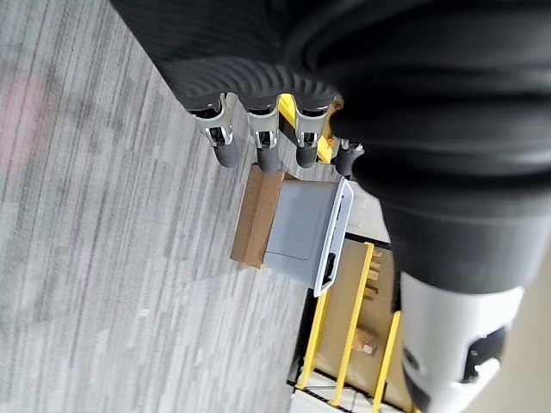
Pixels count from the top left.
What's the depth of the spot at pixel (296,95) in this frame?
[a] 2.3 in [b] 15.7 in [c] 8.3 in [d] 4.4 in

[d]

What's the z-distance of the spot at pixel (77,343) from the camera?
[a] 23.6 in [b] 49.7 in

[a]

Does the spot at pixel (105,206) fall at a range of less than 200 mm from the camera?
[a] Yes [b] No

[b]

